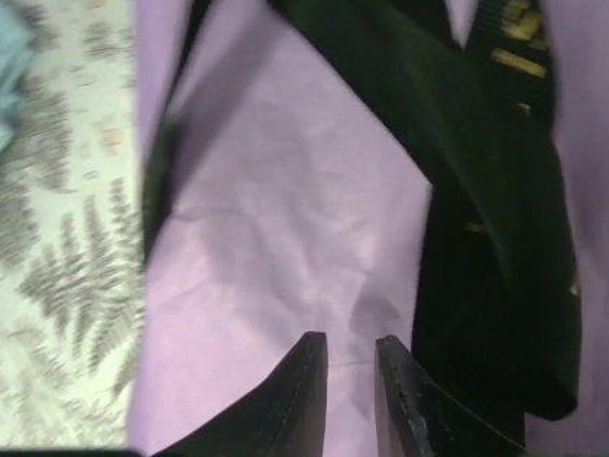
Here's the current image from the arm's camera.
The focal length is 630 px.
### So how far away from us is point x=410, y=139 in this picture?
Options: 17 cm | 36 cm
17 cm

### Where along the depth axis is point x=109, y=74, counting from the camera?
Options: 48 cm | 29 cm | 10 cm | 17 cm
29 cm

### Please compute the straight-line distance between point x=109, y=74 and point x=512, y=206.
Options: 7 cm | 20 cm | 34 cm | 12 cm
20 cm

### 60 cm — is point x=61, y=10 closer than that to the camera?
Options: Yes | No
Yes

